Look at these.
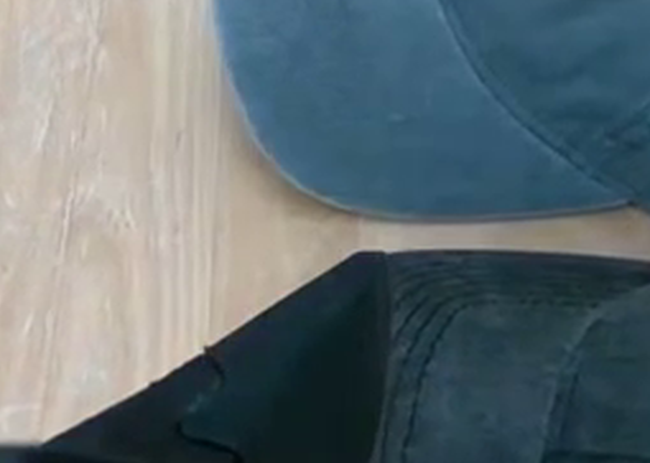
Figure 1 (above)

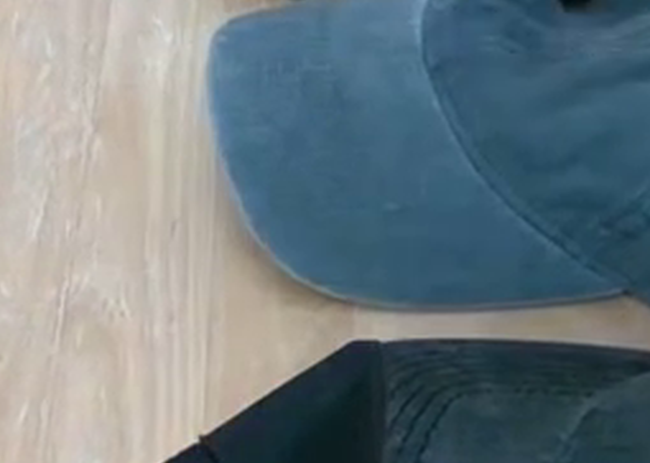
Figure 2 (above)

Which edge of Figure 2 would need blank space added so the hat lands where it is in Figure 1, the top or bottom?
bottom

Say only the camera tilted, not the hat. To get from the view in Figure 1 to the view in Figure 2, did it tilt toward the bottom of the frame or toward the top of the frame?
toward the top of the frame

